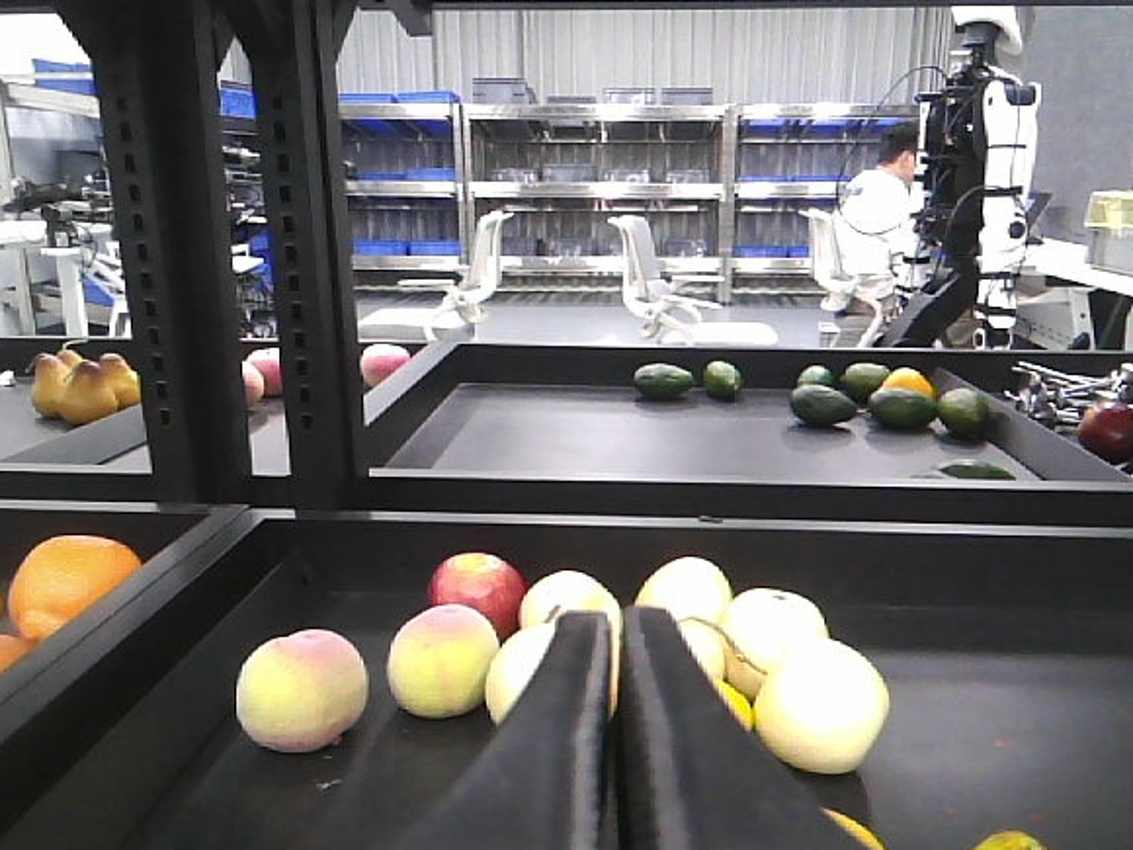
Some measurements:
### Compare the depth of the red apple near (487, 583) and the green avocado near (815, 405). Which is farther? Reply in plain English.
Of the two, the red apple near (487, 583) and the green avocado near (815, 405), the farther is the green avocado.

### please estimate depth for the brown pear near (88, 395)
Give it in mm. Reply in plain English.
The z-distance from the camera to the brown pear near (88, 395) is 1378mm.

